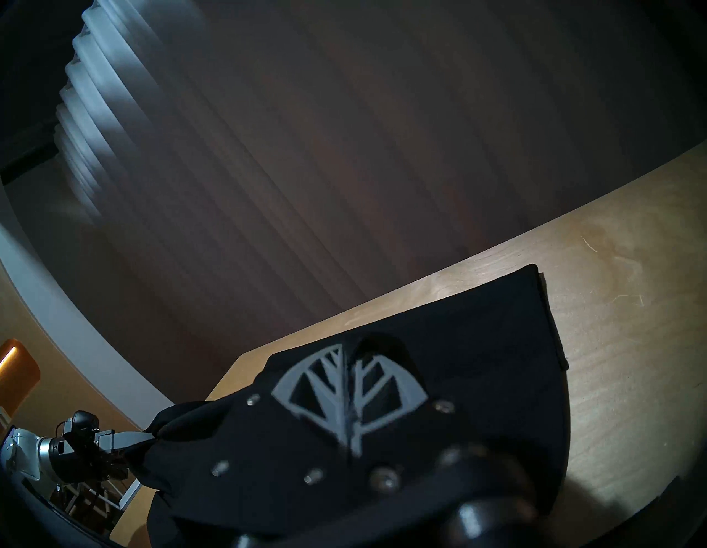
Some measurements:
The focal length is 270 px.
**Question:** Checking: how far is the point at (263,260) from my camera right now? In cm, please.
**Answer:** Approx. 133.1 cm.

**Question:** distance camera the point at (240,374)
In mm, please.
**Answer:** Approx. 648 mm.

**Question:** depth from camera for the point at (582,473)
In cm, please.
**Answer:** Approx. 11.3 cm.

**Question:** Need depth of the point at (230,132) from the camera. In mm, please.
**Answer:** Approx. 1006 mm.

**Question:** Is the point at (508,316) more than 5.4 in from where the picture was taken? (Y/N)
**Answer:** Y.

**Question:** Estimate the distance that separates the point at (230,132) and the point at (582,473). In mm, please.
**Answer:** Approx. 1268 mm.

